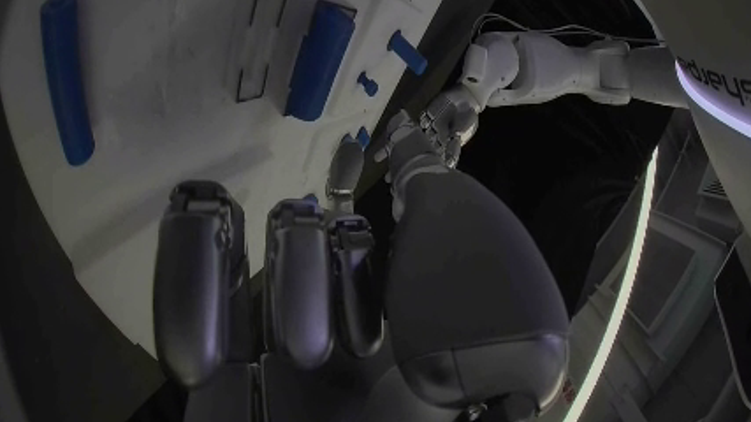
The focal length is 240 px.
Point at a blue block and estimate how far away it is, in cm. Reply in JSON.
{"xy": [324, 46], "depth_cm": 12.5}
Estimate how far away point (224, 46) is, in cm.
9.8
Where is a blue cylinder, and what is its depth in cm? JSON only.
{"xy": [417, 64], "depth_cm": 22.4}
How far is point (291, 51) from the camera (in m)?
0.124
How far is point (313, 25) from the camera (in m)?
0.119
